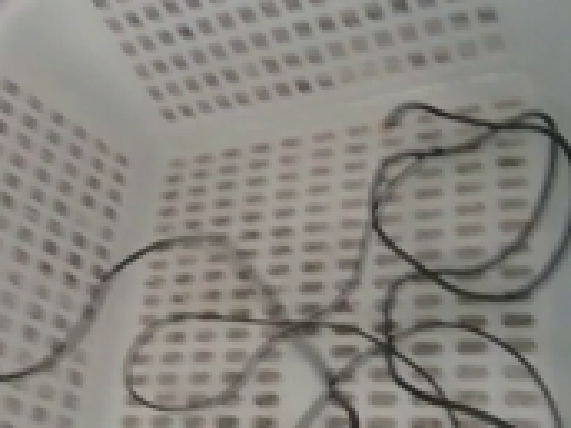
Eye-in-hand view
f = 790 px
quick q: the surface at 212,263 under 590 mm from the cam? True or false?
true
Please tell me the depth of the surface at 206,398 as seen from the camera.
about 325 mm
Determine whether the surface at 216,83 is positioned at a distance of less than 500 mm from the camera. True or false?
true
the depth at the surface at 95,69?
about 372 mm
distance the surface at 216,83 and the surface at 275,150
about 42 mm
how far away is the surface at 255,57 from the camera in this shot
about 360 mm
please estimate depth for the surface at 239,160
about 382 mm
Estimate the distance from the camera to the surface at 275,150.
about 377 mm
